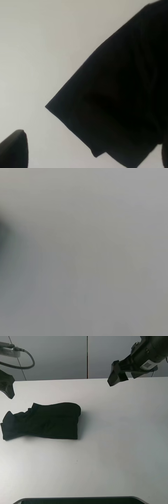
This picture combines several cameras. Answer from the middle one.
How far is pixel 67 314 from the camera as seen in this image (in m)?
0.30

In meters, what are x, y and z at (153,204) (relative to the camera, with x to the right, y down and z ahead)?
(0.068, -0.046, 0.302)

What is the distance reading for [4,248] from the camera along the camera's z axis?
30.6cm

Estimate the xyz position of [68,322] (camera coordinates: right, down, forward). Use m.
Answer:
(-0.015, 0.069, 0.297)

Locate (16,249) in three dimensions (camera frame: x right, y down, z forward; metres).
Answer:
(-0.069, -0.002, 0.305)

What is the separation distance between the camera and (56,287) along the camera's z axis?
0.985ft

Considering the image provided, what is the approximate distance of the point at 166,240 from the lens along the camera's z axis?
0.30m

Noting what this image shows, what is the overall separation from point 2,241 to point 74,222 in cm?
7.7

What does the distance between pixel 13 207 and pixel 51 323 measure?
12.3 centimetres

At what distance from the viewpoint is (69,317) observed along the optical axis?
0.977 feet

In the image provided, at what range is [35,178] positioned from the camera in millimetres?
309

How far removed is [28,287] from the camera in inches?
11.86

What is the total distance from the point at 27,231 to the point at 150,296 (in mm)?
137

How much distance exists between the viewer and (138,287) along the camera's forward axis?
29.7cm

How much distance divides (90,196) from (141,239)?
6.7cm

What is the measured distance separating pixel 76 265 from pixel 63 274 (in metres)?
0.02

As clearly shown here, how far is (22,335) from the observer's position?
298 mm

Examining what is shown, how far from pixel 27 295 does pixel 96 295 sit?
6.9cm
